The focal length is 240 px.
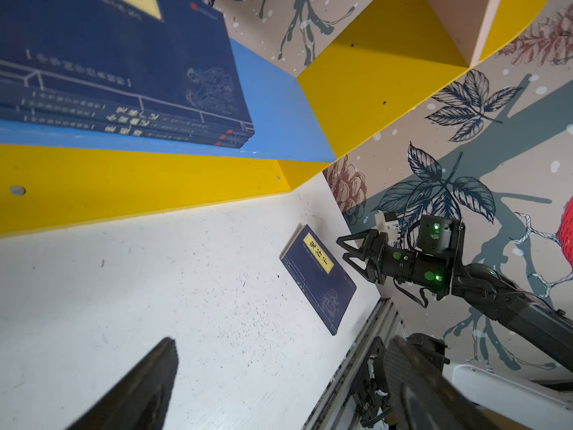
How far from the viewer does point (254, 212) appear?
471mm

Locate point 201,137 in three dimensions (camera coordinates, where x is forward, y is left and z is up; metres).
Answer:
(0.214, 0.076, 0.066)

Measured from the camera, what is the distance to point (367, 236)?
0.506 m

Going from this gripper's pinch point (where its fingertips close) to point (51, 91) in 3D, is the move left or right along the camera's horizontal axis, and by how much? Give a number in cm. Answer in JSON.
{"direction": "left", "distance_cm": 11.8}

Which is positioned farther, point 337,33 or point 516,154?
point 337,33

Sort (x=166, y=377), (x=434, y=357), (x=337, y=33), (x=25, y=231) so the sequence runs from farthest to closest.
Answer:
1. (x=337, y=33)
2. (x=434, y=357)
3. (x=25, y=231)
4. (x=166, y=377)

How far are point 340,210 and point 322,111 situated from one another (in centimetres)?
41.4

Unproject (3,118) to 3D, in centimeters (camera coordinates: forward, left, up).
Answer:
(12.0, 14.7, 4.7)

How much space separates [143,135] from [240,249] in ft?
0.828

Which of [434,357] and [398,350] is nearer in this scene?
[398,350]

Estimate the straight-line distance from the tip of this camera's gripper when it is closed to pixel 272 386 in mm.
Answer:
306

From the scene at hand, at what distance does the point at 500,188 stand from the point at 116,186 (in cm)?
81.1

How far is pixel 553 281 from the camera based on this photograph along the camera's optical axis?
0.589 metres

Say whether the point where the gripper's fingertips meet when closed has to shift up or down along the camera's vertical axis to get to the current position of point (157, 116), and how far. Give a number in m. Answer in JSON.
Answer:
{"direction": "up", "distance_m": 0.114}

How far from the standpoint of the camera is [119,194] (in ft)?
0.918

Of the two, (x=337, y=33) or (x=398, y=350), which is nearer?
(x=398, y=350)

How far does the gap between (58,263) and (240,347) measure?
8.84 inches

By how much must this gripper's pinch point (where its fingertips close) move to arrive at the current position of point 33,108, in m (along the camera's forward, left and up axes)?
(0.030, 0.133, 0.102)

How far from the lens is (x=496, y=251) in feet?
2.097

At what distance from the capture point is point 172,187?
0.338 meters

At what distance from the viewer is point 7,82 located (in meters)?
0.108

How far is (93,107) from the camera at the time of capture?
5.48 inches

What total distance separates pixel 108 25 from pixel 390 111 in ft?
1.430

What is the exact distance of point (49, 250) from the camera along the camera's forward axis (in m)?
0.223

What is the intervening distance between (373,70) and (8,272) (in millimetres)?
564

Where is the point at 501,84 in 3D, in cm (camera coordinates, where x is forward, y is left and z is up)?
(59.4, -52.3, 29.6)

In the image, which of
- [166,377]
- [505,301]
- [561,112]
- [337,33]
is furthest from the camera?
[337,33]
